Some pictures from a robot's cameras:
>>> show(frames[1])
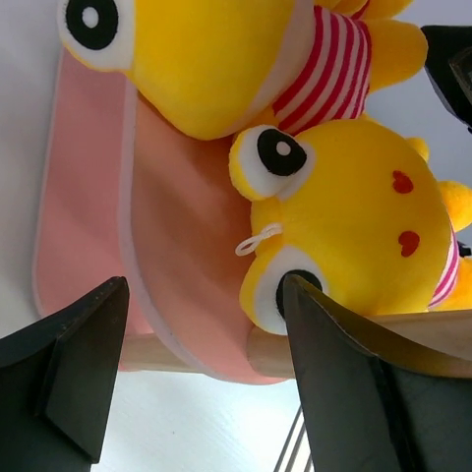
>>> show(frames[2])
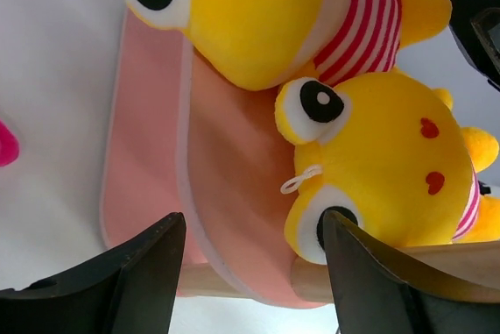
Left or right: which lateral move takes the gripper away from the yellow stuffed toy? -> left
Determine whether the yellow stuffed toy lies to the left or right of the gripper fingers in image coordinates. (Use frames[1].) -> right
